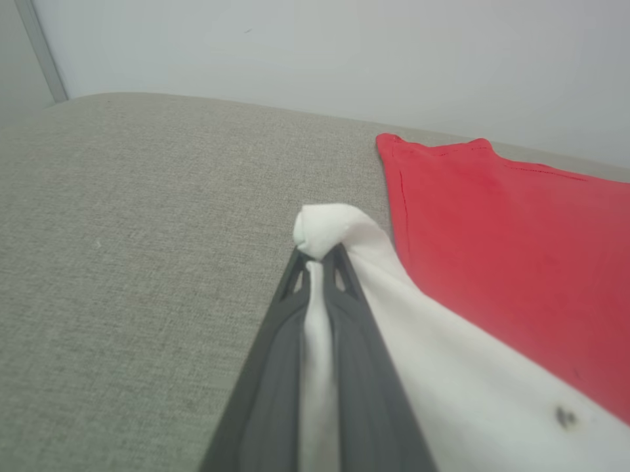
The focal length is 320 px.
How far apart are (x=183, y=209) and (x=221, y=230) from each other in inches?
1.31

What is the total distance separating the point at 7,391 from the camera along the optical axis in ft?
0.427

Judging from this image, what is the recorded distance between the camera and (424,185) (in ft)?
0.830

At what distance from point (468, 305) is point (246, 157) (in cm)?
19.8

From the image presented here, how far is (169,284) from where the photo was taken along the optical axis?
17.0 centimetres

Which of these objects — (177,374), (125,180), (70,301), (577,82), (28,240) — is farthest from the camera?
(577,82)

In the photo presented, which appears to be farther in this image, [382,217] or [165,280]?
[382,217]

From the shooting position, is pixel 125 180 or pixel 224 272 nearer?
pixel 224 272

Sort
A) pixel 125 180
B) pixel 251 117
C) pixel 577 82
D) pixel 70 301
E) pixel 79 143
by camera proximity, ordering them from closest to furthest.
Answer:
pixel 70 301 → pixel 125 180 → pixel 79 143 → pixel 251 117 → pixel 577 82

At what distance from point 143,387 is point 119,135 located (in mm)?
235

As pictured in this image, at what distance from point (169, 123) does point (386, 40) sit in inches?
13.10

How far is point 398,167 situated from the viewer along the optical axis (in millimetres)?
270

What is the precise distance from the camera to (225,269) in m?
0.179

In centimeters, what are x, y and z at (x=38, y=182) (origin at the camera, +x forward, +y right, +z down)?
(22.9, -19.3, -3.7)

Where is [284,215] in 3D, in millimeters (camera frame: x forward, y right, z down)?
(214, -20, -14)

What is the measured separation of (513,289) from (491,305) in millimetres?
22

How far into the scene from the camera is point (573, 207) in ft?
0.812

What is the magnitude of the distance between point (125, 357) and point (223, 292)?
4.9 centimetres

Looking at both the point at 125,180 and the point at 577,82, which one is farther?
the point at 577,82

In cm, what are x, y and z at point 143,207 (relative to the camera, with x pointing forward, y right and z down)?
(21.3, -11.0, -1.9)

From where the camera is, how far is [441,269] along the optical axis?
18.9cm

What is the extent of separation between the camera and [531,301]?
17.6 cm

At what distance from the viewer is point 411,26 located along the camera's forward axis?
1.429 ft
